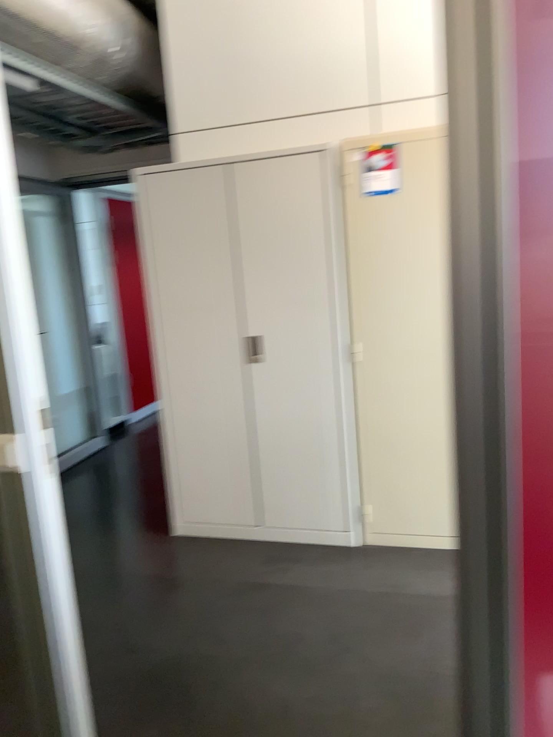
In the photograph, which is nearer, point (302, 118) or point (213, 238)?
point (213, 238)

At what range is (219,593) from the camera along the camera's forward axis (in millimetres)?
2639

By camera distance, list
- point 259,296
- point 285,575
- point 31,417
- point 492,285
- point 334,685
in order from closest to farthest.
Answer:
1. point 492,285
2. point 31,417
3. point 334,685
4. point 285,575
5. point 259,296

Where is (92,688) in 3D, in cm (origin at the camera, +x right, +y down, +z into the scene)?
(-63, 110, 209)

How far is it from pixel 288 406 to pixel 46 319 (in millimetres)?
2609

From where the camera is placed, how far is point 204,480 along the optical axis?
318 cm

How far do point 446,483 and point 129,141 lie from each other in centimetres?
314

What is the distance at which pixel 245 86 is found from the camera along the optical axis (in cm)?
326

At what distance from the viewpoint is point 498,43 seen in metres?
0.98

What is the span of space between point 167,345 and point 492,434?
7.27ft

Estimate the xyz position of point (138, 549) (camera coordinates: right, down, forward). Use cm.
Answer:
(-71, 93, 312)

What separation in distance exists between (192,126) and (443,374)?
6.36 ft

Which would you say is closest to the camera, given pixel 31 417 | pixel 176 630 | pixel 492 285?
pixel 492 285

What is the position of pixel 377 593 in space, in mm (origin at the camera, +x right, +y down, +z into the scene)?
(414, 942, 2547)

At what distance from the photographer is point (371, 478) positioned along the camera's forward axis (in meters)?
2.95

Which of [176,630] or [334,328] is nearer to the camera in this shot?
[176,630]

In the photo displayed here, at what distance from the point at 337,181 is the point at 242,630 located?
1.92m

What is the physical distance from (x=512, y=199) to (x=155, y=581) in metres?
2.33

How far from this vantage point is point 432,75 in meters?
2.97

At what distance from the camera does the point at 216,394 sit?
3084mm

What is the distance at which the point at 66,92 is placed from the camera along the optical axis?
3131 mm

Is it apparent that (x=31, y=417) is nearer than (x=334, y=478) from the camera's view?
Yes

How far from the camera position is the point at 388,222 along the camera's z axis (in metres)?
2.71
